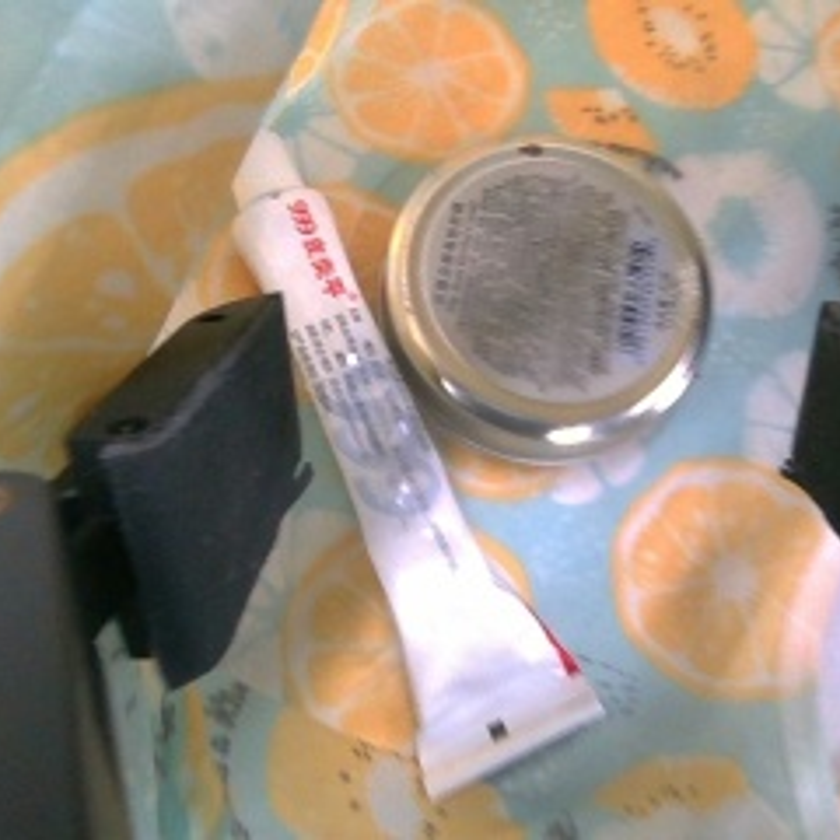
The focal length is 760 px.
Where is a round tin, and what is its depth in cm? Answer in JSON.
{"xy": [544, 288], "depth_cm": 15.5}
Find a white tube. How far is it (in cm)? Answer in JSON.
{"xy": [505, 694], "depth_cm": 14.2}
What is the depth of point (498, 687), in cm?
14.3
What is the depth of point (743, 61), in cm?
20.8
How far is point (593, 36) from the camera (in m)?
0.20
